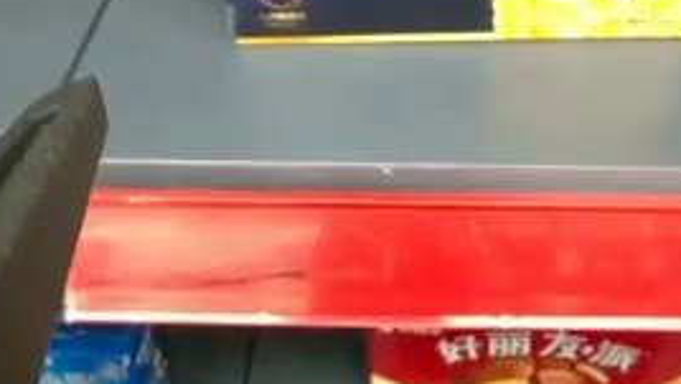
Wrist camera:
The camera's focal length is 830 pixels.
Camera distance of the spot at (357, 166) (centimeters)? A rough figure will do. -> Approx. 24 centimeters
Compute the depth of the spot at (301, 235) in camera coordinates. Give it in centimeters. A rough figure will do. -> Approx. 24 centimeters
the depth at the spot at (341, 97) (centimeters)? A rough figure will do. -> Approx. 26 centimeters
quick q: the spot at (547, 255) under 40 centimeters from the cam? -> Yes
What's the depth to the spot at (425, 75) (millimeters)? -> Approx. 266 millimeters
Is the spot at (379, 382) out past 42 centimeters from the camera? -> Yes
